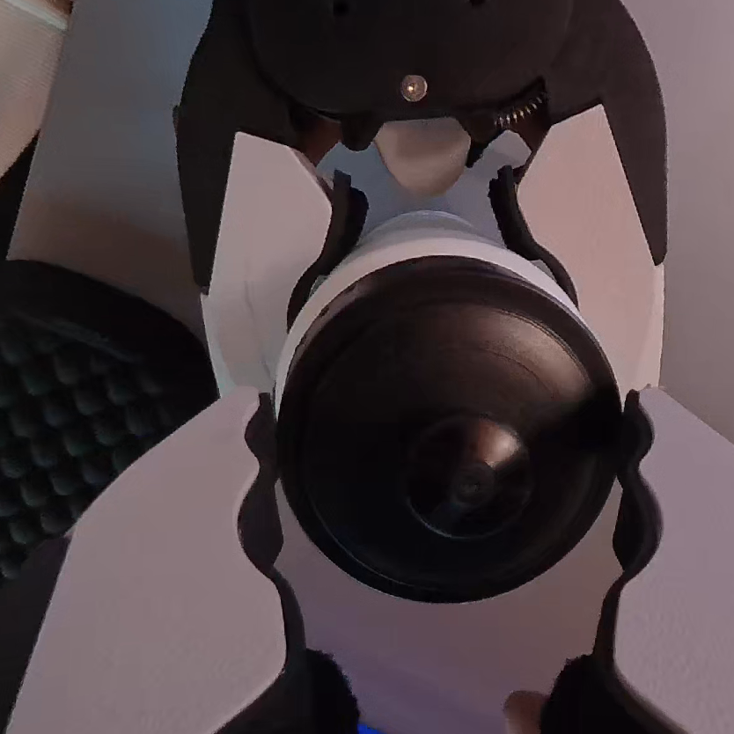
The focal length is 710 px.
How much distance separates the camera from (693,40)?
0.297m

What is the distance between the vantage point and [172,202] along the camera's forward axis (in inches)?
13.06

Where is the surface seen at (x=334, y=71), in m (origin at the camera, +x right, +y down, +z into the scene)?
(-0.005, -0.065, 0.170)

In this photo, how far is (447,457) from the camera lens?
4.69 inches

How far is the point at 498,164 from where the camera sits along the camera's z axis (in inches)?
12.43

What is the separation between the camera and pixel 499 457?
118mm

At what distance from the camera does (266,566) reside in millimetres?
105

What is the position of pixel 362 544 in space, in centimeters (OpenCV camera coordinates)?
(0.0, 3.4, 13.3)

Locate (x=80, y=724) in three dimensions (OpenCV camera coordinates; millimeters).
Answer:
(-27, 34, 68)

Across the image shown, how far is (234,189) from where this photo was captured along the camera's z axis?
18.3 centimetres

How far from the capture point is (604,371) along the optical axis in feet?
0.412

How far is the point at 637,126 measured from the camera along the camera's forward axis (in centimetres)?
16.7
